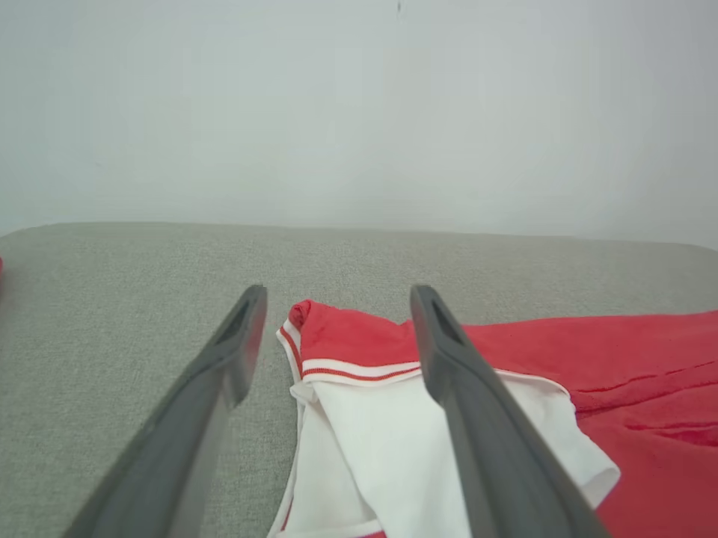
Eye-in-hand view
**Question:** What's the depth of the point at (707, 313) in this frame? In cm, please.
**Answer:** about 34.2 cm

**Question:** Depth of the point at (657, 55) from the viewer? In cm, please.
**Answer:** about 54.9 cm

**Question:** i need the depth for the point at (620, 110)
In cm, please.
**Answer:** about 58.4 cm

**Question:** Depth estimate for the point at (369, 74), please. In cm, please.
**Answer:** about 48.0 cm

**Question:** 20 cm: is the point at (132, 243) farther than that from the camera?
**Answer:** yes

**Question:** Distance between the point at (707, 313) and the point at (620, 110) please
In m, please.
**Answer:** about 0.386 m

